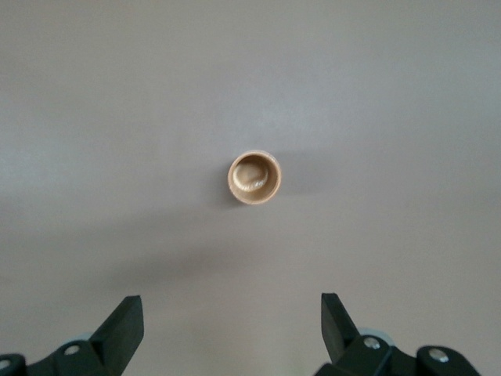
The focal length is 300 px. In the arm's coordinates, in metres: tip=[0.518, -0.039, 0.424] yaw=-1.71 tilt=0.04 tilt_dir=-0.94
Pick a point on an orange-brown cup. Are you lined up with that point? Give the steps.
Orange-brown cup: at (254, 174)
Spot straight below the gripper: (237, 201)
Offset right in the image ≈ 0.032 m
Offset up in the image ≈ 0.053 m
Image right, in the arm's axes = (cos(yaw), sin(yaw)) = (cos(-1.71), sin(-1.71)) = (-0.139, -0.990)
Image up, in the arm's axes = (-sin(yaw), cos(yaw)) = (0.990, -0.139)
Move = offset right × image right + offset up × image up = 0.032 × (-0.139, -0.990) + 0.053 × (0.990, -0.139) = (0.048, -0.039) m
Target = tip + move = (0.518, -0.039) + (0.048, -0.039) = (0.566, -0.078) m
Distance to move = √(0.048² + (-0.039)²) = 0.062 m
Lined up (within 0.02 m)? 0.062 ≥ 0.02, so no
